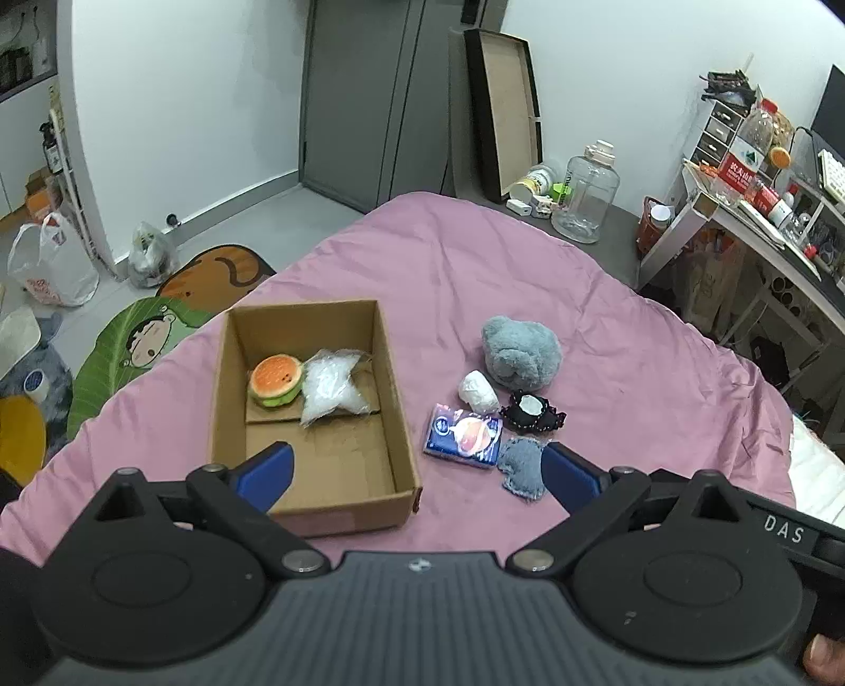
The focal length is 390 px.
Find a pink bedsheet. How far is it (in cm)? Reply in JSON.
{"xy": [649, 396], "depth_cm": 45.2}
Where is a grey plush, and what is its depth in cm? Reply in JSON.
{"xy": [520, 351], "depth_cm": 39.8}
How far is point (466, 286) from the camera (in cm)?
53.7
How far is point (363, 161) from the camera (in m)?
1.355
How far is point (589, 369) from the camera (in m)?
0.472
